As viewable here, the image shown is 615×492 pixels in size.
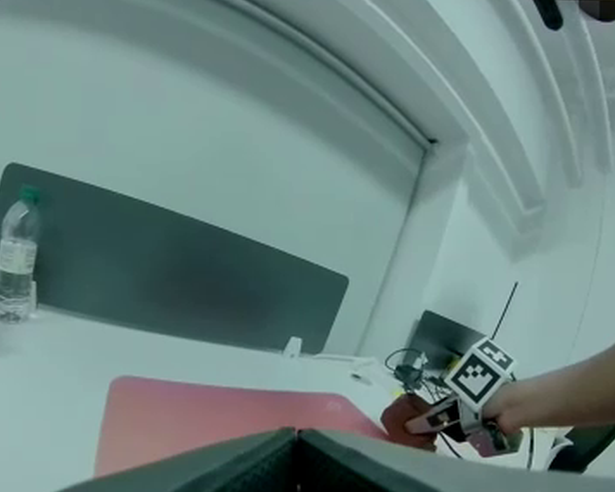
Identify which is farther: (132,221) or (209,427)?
(132,221)

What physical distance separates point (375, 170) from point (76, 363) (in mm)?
1133

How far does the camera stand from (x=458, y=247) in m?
1.163

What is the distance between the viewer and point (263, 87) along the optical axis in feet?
2.706

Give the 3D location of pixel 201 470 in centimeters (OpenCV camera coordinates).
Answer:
(-3.2, 6.4, 5.5)

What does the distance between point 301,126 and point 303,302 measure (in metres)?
0.617

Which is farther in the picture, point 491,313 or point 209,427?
point 491,313

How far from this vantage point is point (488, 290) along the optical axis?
1.418 m

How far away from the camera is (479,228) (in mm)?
1265

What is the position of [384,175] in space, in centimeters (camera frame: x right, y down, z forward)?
(32.8, -31.2, 112.1)

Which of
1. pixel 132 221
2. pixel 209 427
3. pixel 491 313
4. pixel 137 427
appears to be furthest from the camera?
pixel 491 313

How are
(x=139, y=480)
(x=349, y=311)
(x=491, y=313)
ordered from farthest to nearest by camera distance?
(x=491, y=313) → (x=349, y=311) → (x=139, y=480)

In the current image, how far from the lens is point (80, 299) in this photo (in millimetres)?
389

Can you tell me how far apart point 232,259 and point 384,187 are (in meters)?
0.815

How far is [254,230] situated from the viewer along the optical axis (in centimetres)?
84.2

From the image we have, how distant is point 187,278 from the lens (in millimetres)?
494

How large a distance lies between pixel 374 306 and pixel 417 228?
406mm

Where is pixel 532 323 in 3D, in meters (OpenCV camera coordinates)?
(1.490, 0.431, 1.355)

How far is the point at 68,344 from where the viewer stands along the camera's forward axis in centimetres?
29.9

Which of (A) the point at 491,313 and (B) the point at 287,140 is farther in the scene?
(A) the point at 491,313

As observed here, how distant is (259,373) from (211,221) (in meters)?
0.484

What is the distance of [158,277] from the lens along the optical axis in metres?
0.464

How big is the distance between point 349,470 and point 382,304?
1137 millimetres
